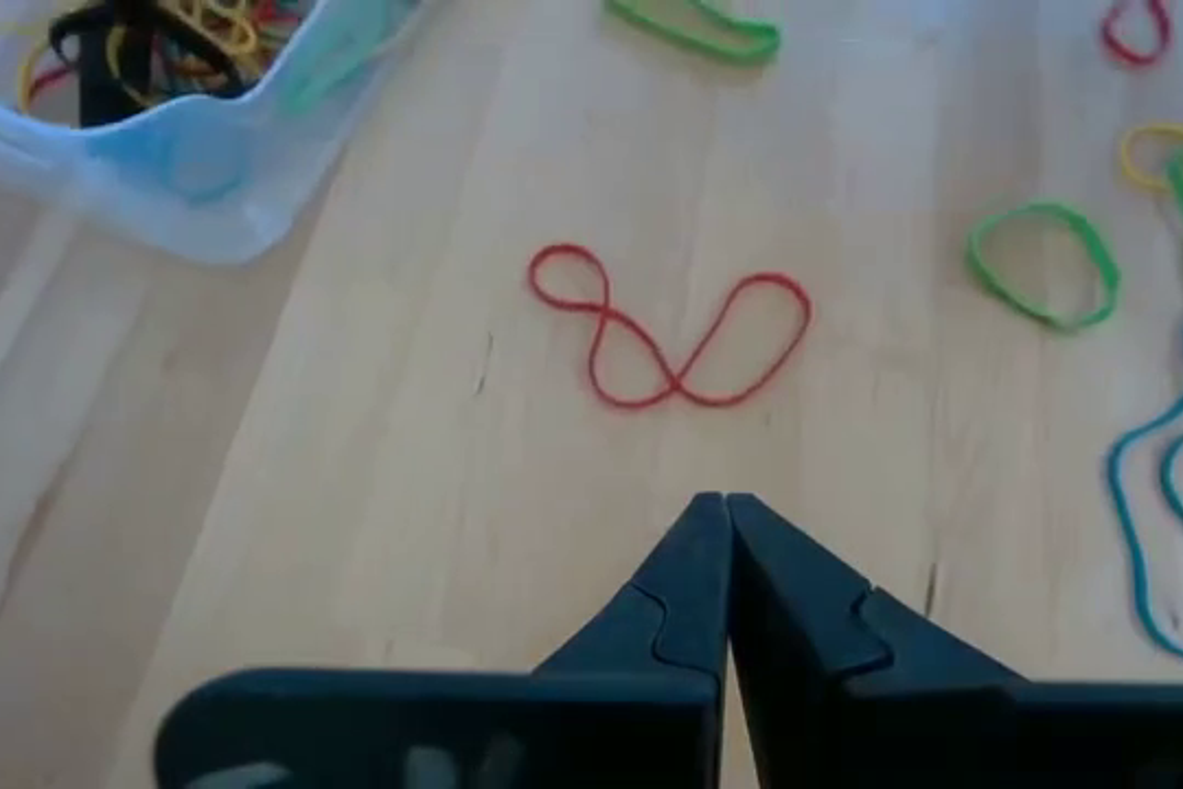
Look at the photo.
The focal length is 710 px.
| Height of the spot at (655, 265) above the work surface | 0 mm |
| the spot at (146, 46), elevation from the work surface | 20 mm |
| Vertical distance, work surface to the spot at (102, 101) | 21 mm |
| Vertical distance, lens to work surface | 235 mm |
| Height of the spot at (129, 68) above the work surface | 21 mm |
